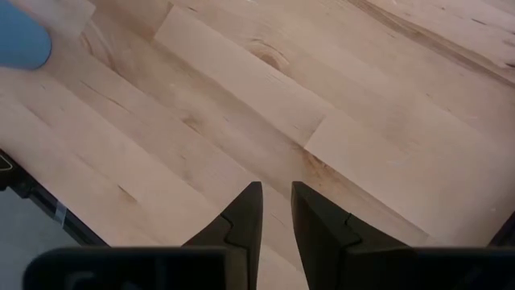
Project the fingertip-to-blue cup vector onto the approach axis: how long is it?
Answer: 18.7 cm
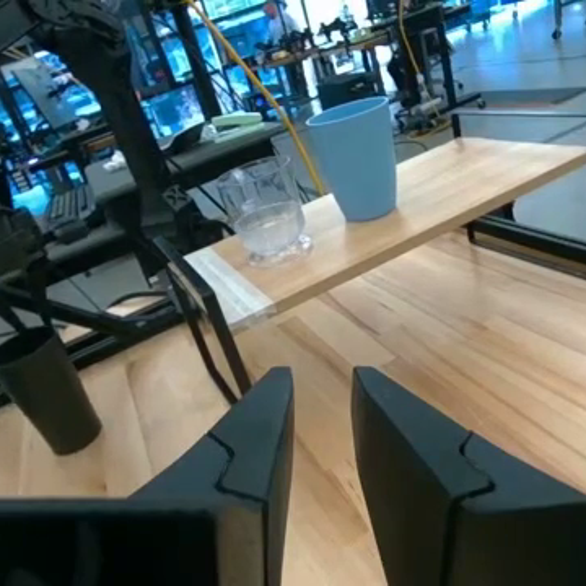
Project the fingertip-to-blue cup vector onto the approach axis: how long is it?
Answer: 40.1 cm
